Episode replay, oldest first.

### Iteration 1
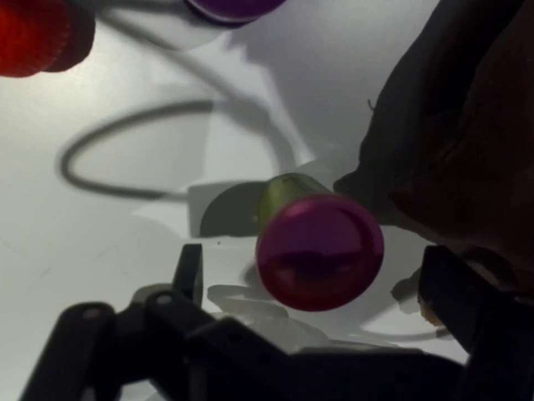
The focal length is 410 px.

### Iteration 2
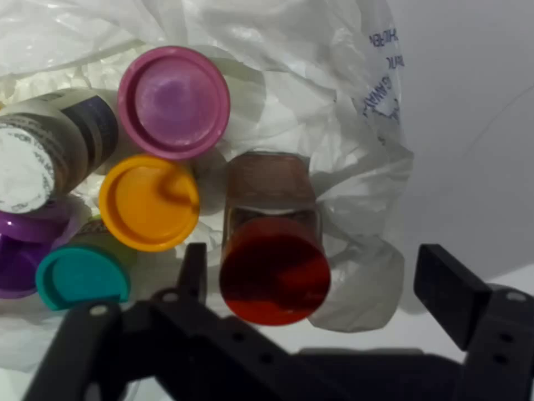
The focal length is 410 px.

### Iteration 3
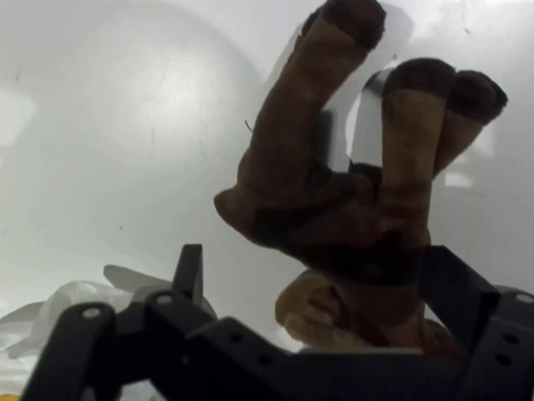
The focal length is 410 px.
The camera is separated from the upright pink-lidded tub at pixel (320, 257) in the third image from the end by 0.167 m.
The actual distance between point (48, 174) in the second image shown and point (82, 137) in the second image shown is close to 0.028 m.
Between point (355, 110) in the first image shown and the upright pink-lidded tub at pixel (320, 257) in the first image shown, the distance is 0.078 m.
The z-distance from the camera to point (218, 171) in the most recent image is 0.252 m.
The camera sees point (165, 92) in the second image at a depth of 0.181 m.
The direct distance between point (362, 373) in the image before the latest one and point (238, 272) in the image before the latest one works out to 0.070 m.
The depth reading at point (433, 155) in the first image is 0.174 m.
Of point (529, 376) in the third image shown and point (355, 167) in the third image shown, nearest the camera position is point (529, 376) in the third image shown.
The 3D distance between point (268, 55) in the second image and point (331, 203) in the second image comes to 0.079 m.
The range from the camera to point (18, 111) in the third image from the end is 0.178 m.
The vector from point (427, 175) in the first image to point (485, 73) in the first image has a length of 0.043 m.
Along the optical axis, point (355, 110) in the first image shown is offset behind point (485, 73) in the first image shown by 0.047 m.
